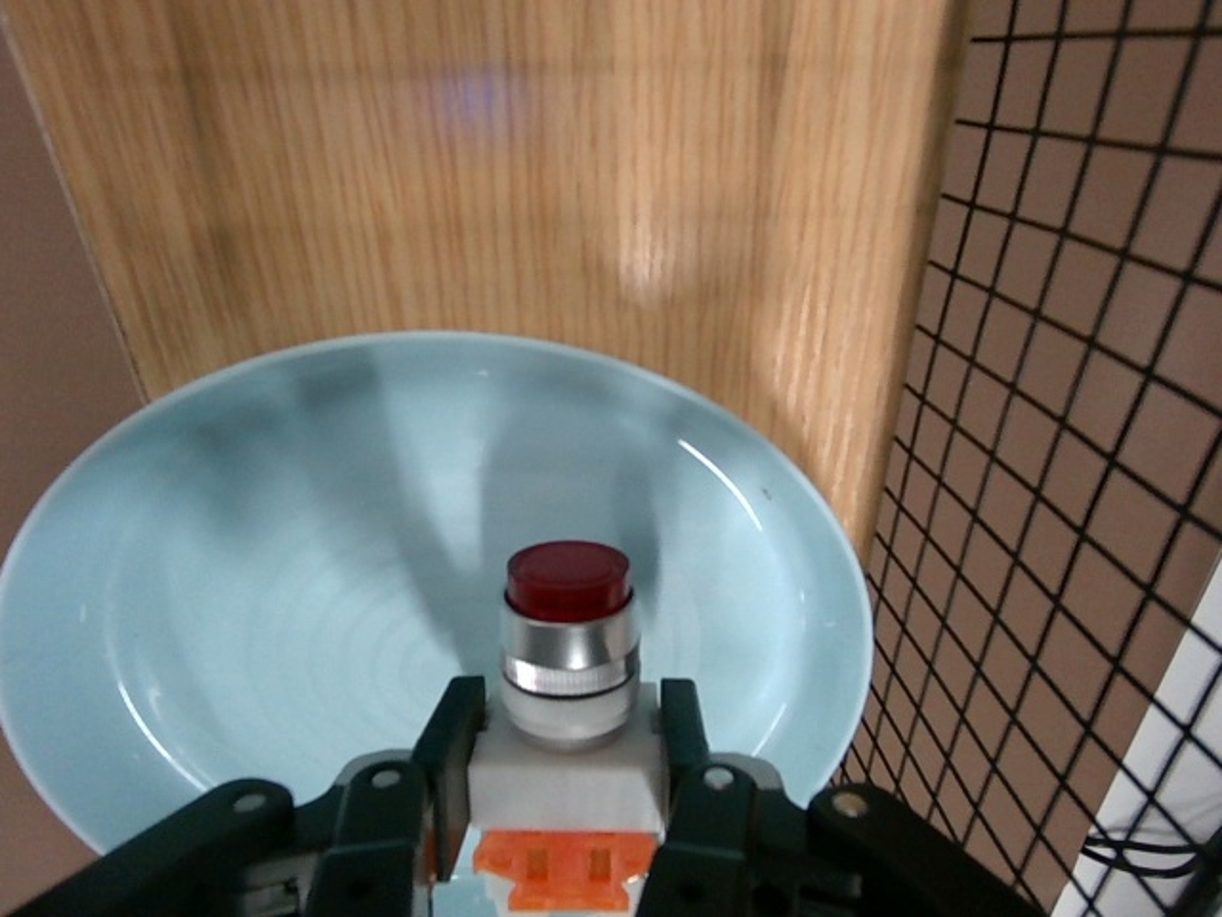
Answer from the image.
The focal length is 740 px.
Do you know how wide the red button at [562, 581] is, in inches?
0.9 in
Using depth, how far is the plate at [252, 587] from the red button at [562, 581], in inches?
2.9 in
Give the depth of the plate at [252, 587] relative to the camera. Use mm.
160 mm
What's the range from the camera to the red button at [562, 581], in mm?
133 mm
